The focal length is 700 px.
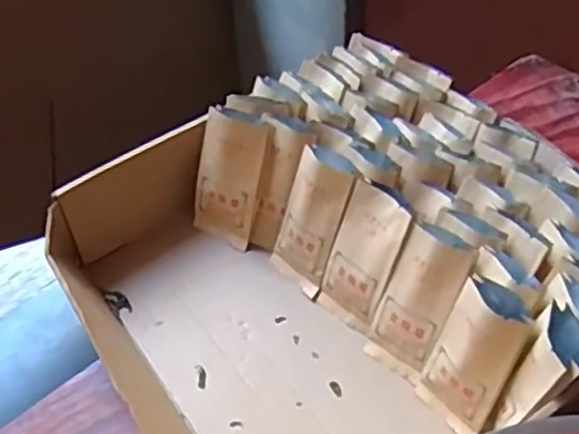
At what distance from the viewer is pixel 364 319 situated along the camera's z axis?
505 millimetres

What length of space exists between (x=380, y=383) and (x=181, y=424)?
0.456 feet

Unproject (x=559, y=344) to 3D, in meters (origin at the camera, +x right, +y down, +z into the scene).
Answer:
(0.156, 0.074, 0.399)

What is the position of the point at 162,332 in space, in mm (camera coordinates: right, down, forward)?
(-95, 86, 525)

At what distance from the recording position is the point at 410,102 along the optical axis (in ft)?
1.769

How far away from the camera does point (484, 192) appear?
0.477m

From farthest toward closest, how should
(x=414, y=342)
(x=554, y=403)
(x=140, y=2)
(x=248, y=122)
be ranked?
(x=140, y=2) → (x=248, y=122) → (x=414, y=342) → (x=554, y=403)

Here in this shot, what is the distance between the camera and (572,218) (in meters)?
0.452

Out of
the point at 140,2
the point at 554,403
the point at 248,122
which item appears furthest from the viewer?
the point at 140,2

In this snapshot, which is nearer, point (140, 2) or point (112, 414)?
point (112, 414)

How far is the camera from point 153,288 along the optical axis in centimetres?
55.1

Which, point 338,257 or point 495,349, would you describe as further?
point 338,257

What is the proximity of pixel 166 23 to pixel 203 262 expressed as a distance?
1.971 feet

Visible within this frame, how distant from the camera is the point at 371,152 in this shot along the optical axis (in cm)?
50.5

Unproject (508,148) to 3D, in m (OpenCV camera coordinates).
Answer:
(0.158, -0.049, 0.501)

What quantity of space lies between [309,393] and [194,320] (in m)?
0.104

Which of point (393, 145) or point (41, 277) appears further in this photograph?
point (41, 277)

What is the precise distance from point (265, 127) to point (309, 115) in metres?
0.036

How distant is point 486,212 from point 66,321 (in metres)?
0.876

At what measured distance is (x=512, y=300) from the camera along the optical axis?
41.9 cm

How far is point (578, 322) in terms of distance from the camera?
1.306 ft

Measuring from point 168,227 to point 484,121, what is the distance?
26.8 centimetres

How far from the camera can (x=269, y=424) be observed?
0.475 meters
